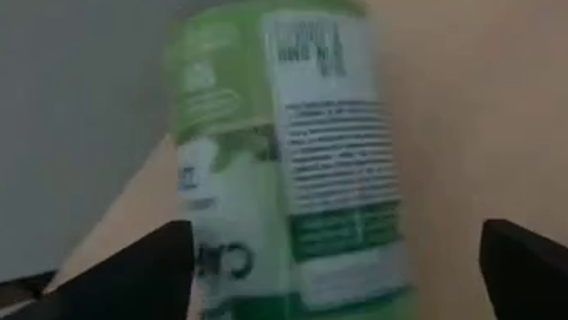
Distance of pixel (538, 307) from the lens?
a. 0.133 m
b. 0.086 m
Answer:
b
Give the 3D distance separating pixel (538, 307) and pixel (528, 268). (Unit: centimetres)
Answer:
0.6 cm
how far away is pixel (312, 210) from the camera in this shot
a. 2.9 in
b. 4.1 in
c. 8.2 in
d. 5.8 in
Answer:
b
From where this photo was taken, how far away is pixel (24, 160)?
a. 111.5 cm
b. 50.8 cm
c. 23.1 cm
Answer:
a
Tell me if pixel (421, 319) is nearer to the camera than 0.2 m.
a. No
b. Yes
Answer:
b
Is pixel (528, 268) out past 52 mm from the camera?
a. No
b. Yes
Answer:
b
